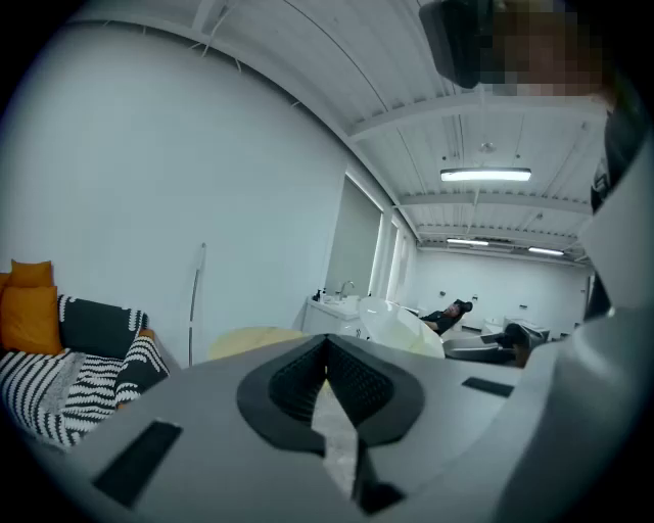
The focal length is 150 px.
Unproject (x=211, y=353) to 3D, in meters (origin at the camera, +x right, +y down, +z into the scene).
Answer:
(-0.443, 0.368, 0.466)

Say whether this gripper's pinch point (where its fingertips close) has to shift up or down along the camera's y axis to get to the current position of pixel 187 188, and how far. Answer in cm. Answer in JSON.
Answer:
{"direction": "up", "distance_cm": 49.5}

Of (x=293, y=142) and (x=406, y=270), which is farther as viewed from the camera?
(x=406, y=270)

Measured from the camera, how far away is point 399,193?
8.982ft

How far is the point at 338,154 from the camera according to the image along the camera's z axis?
165.3cm

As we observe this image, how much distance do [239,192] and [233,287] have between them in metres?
0.680

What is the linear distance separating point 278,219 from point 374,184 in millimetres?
1859

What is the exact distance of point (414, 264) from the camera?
4547 mm

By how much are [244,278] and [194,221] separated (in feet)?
1.707

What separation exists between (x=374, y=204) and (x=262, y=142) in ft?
7.132

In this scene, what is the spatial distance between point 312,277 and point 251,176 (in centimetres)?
104.7

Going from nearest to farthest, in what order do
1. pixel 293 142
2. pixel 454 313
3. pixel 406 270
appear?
pixel 293 142 → pixel 454 313 → pixel 406 270

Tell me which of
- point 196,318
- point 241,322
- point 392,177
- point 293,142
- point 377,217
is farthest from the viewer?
point 377,217

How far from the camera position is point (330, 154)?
5.107ft

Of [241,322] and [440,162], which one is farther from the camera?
[440,162]

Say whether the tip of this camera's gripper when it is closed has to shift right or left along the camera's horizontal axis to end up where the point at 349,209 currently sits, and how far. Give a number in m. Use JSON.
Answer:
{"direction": "right", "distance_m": 0.348}

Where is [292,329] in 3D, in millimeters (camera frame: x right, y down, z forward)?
(-312, 682, 1420)

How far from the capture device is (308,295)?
1525 mm

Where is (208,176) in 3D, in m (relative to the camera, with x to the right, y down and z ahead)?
(-0.756, -0.548, 0.797)

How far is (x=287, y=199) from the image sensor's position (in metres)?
1.251

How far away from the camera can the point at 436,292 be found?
4024 millimetres

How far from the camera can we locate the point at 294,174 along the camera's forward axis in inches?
49.91

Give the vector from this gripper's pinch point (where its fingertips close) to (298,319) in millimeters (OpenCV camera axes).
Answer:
(-263, 536, 1351)

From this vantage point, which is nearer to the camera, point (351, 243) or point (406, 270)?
point (351, 243)

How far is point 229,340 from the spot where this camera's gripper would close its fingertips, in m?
0.745

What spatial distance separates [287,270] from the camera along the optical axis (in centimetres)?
132.7

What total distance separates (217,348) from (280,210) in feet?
3.446
